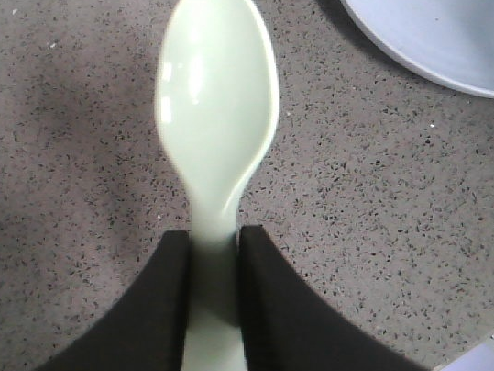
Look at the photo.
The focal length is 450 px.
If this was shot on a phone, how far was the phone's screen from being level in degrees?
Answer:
15 degrees.
